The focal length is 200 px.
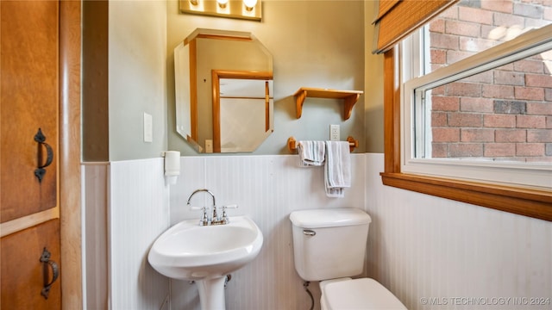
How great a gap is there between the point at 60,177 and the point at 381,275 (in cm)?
156

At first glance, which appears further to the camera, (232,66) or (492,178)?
(232,66)

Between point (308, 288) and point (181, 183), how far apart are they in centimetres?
102

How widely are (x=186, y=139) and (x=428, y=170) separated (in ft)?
4.19

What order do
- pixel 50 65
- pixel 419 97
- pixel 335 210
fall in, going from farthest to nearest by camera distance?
pixel 335 210 → pixel 419 97 → pixel 50 65

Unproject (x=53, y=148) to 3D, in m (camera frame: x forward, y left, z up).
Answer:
(0.58, 0.63, 0.02)

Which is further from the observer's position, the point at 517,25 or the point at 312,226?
the point at 312,226

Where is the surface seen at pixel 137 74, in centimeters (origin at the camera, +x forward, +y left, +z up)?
(82, 55, 32)

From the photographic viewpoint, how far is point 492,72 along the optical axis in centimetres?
78

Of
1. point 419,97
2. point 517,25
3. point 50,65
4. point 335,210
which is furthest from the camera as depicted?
point 335,210

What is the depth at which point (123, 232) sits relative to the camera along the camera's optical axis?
698 millimetres

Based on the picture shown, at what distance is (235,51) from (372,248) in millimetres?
1504

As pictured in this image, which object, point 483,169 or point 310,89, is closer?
point 483,169

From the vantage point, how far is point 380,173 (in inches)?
47.8

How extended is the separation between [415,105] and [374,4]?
25.4 inches

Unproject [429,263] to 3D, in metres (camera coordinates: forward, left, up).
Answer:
(0.92, -0.69, -0.49)

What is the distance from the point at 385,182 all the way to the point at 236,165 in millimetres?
876

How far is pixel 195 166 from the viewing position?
1188 mm

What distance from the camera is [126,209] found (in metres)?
0.71

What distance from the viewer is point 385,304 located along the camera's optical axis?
0.90 metres

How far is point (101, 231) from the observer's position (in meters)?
0.63

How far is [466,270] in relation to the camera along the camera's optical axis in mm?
777

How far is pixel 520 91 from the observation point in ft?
2.36
